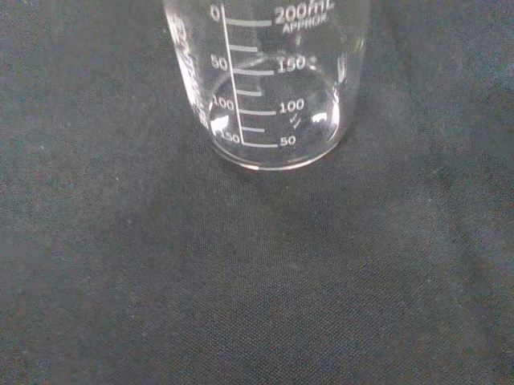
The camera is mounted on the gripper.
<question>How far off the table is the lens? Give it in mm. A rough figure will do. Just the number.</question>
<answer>154</answer>
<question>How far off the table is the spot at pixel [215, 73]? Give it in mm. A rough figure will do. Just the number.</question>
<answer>42</answer>
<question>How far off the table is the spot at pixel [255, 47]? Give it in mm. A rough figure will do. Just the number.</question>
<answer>55</answer>
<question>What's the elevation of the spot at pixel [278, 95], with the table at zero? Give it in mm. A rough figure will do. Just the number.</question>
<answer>35</answer>
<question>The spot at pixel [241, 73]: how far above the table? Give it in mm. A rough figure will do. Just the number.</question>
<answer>45</answer>
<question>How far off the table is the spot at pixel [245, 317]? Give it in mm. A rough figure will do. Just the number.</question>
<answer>0</answer>
